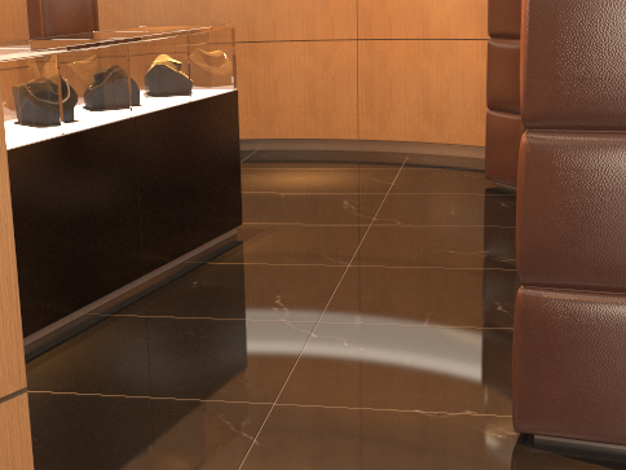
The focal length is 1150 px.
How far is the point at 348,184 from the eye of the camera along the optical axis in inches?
328

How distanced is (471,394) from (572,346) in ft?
2.18

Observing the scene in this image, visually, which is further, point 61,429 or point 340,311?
point 340,311

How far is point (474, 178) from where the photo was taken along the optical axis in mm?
8458

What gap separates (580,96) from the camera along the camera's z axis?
3.44 m

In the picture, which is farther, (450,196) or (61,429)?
(450,196)

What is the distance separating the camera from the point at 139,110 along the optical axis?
5.57 meters

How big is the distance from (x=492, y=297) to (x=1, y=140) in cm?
410

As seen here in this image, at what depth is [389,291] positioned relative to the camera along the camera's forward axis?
553 centimetres

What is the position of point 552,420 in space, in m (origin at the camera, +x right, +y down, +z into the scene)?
(0.75, 0.58, 3.68)

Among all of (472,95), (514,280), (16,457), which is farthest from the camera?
(472,95)

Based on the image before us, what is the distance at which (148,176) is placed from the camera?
5683mm

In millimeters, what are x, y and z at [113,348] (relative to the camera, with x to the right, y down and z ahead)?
(-836, 476, 4739)

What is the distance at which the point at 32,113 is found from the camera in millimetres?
4715

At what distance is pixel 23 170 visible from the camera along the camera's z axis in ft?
15.3

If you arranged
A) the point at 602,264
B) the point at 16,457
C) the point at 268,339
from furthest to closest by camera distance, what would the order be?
the point at 268,339 > the point at 602,264 > the point at 16,457

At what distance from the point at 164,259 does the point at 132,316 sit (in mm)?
755

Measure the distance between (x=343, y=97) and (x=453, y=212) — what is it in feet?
9.02

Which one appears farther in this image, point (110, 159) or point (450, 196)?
point (450, 196)

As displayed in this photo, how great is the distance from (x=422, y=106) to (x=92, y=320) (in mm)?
4936

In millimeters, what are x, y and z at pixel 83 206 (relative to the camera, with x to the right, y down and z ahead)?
(-1036, -129, 5118)

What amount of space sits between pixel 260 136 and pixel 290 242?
11.6 feet

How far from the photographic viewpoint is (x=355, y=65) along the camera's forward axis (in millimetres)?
9665
